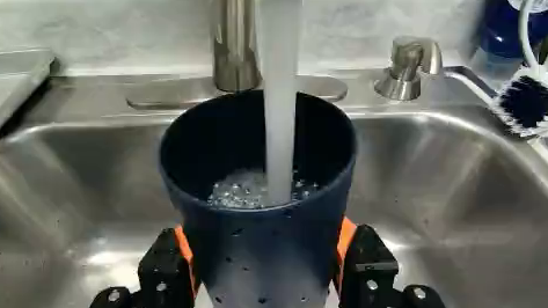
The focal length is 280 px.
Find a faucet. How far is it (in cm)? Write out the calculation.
Position in the image: (414, 52)
Edge pixels: (399, 100), (425, 38)
Size in the image = √((425 − 399)² + (100 − 38)²) = 67 px
True size ≈ 6.9 cm
Distance = focal length × true size ÷ size in the image = 280 × 6.9 ÷ 67 = 28.8 cm
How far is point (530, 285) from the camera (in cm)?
24.4
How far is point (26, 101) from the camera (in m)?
0.328
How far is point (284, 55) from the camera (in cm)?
8.9
